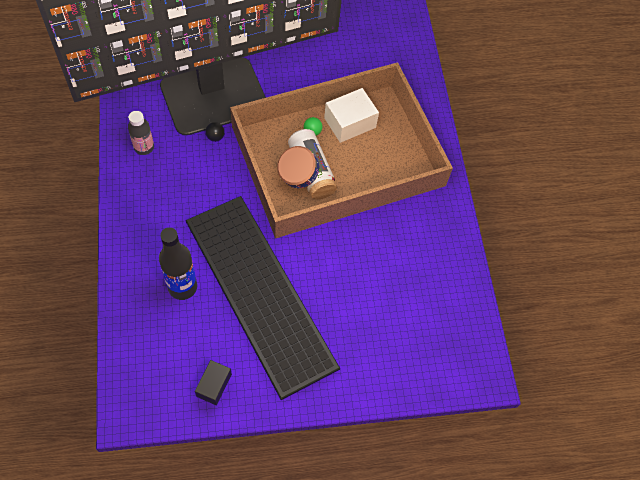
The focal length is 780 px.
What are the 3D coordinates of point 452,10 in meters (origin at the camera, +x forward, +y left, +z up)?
(2.774, -0.473, 0.820)

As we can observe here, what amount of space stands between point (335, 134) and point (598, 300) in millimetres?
1038

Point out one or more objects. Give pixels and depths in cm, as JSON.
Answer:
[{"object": "bottle", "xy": [177, 266], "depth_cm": 143.7}, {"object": "box", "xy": [213, 382], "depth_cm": 145.5}]

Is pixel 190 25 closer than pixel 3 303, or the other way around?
pixel 190 25

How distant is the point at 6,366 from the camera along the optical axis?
2.110m

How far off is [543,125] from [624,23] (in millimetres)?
578

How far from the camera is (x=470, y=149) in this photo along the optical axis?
8.232 ft

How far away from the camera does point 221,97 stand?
1786 mm

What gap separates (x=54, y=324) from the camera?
2170mm

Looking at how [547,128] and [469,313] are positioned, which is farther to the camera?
[547,128]

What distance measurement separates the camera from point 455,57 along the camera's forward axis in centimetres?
267.8

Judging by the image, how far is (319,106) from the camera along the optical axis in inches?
70.78

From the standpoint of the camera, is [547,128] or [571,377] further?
[547,128]

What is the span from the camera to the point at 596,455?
2.086 meters

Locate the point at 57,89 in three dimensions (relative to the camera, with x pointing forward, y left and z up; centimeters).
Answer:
(252.9, 85.5, 49.0)

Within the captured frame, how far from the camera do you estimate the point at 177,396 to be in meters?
1.479

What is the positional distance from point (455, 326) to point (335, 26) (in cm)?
71.5

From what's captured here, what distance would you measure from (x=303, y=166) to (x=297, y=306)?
29.2 cm
